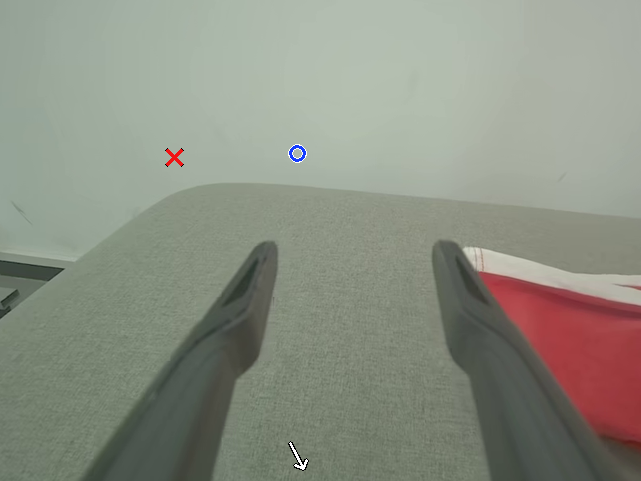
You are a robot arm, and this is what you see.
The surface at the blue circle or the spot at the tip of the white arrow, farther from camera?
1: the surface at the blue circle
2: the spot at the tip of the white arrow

1

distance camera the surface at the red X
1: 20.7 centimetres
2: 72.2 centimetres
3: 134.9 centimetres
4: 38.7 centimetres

2

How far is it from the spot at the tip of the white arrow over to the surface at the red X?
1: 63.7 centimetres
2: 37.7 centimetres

1

